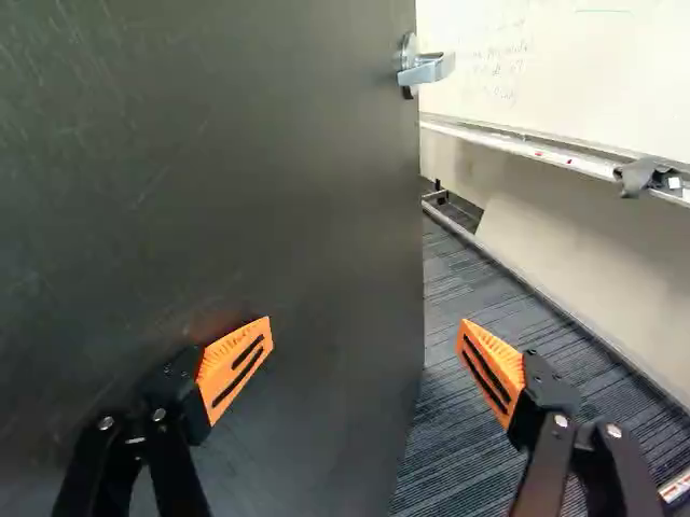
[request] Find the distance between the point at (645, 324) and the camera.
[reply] I'd say 84.1 centimeters.
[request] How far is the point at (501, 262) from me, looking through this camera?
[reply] It's 134.6 centimeters away.
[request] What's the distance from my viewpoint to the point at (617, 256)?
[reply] Estimated at 87.8 centimeters.
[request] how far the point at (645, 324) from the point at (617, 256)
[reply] My estimate is 24.2 centimeters.
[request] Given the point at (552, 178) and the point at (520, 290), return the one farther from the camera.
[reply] The point at (520, 290) is further.
